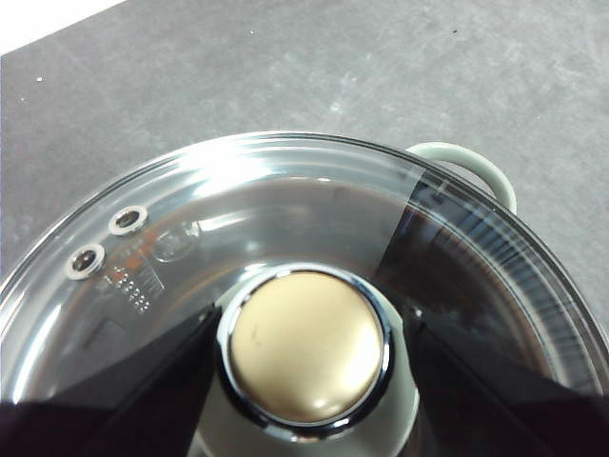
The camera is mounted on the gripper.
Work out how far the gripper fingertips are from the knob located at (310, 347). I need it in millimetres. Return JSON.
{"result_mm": 19}
